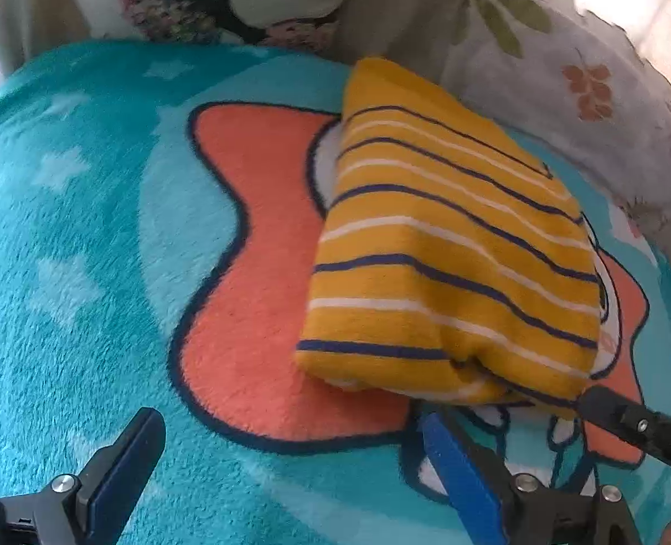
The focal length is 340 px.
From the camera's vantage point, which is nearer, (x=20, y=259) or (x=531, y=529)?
(x=531, y=529)

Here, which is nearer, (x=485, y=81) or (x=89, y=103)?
(x=89, y=103)

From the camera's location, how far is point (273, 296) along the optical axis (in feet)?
0.650

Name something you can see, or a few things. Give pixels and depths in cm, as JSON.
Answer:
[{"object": "folded striped garment", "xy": [454, 255], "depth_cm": 17.8}]

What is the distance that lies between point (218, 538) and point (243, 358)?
0.330 feet

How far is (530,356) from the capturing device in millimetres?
177

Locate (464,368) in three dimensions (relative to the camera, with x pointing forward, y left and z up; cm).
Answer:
(17.5, -7.3, -5.1)

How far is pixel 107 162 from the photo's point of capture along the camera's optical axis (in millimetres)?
221

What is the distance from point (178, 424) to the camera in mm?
150

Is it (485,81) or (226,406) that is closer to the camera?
(226,406)

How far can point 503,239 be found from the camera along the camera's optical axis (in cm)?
19.5

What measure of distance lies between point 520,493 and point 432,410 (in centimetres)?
13.0

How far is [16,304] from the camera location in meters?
0.151

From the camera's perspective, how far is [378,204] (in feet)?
0.599

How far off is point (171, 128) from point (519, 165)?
11.39 inches

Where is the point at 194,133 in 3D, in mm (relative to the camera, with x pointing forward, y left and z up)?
(254, 115, 122)

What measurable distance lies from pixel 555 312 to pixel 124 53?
1.703 feet

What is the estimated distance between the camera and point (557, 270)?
20.0 centimetres
